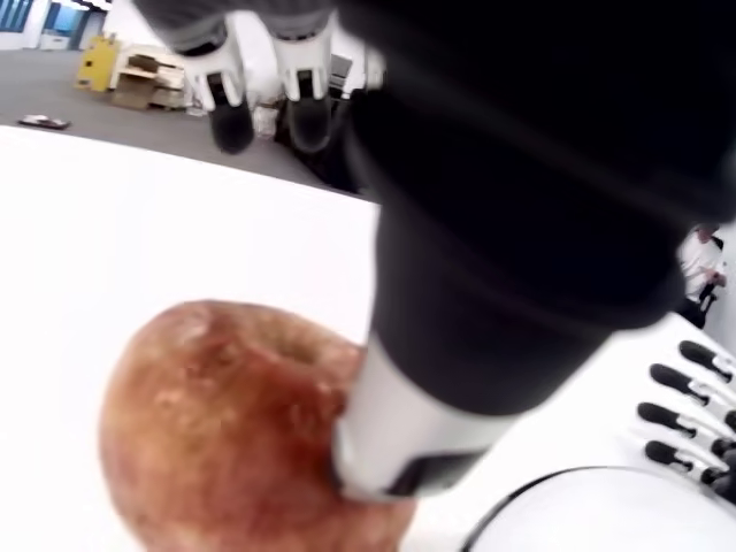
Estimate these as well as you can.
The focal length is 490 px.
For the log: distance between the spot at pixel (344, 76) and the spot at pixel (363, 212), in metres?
4.319 m or so.
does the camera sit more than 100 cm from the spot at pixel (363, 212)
no
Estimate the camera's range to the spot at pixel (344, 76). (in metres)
4.404 m or so.
